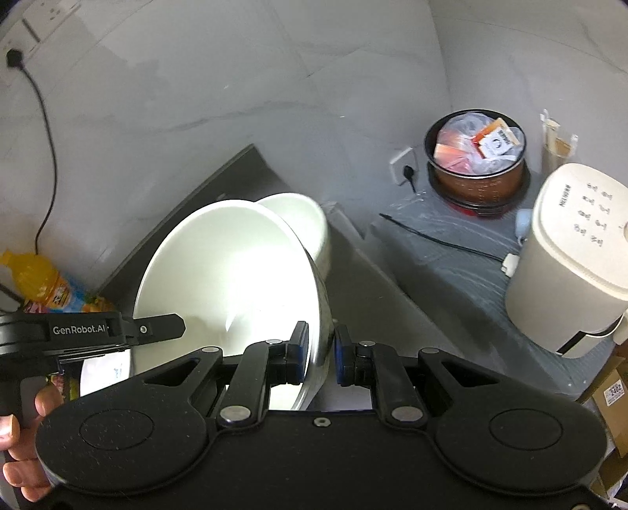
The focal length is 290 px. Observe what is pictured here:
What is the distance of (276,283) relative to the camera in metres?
0.18

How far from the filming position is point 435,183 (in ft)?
1.90

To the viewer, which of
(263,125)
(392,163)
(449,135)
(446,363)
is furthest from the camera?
(392,163)

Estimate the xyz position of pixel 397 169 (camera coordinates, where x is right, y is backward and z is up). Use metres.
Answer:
(0.193, -0.730, 0.241)

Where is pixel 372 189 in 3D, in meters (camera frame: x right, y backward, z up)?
(0.125, -0.730, 0.184)

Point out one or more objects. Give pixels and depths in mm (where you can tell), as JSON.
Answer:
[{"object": "cream appliance", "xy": [565, 259], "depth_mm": 232}, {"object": "brown pot", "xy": [477, 157], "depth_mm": 480}, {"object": "orange bottle", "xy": [39, 283]}]

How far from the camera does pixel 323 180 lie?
62.8 centimetres

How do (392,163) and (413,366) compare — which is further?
(392,163)

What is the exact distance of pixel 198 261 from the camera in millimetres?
174

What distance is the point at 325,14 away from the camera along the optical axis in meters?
0.39

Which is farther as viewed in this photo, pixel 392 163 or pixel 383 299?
pixel 392 163

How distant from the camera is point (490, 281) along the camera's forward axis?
473 mm

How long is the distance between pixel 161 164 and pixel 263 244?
377 mm

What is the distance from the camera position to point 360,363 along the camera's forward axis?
9.4 centimetres

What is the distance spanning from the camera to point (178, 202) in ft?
1.55

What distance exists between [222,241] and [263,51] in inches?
15.93

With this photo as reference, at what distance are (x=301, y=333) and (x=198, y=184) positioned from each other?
45.6 centimetres

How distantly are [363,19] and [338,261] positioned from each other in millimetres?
490
